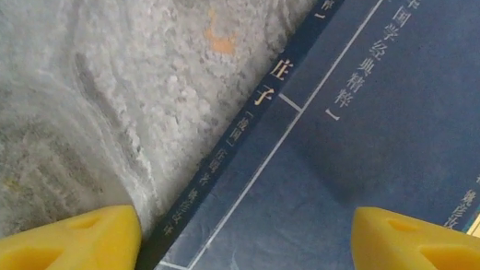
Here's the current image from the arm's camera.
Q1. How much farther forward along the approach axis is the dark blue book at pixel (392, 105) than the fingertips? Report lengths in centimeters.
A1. 1.9 centimetres along the approach axis.

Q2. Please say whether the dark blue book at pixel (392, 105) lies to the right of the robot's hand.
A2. yes

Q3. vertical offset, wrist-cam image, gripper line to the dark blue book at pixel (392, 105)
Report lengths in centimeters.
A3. 2.6 centimetres up.

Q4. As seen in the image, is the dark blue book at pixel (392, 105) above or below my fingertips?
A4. In the image, the dark blue book at pixel (392, 105) is above the fingertips.

